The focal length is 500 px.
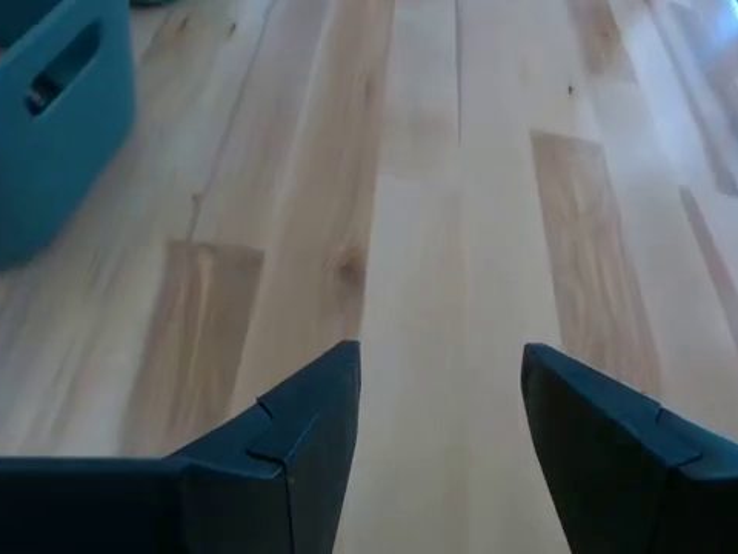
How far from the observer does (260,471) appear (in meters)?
0.057

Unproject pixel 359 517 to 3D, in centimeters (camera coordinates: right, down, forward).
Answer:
(-0.3, 7.9, 16.2)

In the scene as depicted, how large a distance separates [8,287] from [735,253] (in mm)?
339

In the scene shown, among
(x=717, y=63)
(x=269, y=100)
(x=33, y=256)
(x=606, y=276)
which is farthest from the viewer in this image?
(x=717, y=63)

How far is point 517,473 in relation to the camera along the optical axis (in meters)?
0.177

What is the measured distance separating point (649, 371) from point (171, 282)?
0.204 m

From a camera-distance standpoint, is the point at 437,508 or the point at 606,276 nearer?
the point at 437,508

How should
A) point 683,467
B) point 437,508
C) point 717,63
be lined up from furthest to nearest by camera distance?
1. point 717,63
2. point 437,508
3. point 683,467

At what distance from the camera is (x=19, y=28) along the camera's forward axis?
247 millimetres

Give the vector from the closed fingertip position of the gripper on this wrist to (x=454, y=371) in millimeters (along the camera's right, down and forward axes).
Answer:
(17, 17, 87)

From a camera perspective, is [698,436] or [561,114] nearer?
[698,436]

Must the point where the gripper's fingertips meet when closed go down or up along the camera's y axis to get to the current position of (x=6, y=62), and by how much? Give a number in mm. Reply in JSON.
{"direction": "up", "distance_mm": 80}

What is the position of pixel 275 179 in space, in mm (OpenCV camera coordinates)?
(-43, -46, 238)

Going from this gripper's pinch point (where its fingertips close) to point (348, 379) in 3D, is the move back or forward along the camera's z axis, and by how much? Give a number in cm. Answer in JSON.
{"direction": "back", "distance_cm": 2.0}

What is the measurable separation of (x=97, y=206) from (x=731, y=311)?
0.976ft

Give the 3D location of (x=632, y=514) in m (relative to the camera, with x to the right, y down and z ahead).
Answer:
(0.035, 0.032, 0.063)

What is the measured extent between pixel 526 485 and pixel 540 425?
9.8cm

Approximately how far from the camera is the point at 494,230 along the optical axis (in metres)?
0.241

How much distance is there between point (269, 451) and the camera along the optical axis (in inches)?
2.44

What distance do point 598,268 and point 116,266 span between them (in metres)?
0.215

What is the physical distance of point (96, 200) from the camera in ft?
0.710

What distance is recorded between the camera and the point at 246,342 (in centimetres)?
19.1

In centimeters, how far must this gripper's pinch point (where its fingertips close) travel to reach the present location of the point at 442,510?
8.3

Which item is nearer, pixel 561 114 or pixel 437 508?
pixel 437 508

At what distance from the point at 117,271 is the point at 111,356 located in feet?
0.118

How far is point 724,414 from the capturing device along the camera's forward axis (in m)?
0.202

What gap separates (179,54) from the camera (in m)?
0.278
